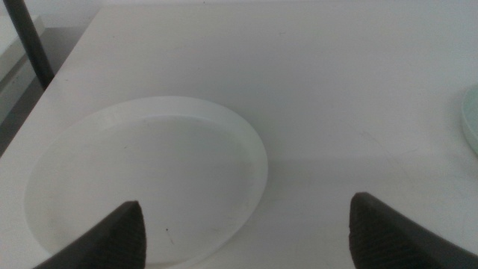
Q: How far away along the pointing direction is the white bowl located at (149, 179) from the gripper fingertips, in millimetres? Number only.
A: 150
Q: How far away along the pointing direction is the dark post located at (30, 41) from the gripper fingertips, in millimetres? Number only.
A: 290
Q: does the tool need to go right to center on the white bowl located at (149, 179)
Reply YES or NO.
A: NO
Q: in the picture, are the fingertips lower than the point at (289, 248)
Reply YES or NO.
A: NO
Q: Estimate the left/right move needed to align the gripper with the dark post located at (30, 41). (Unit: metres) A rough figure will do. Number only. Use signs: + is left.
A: 0.23
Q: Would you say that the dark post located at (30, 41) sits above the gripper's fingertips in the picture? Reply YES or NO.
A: YES
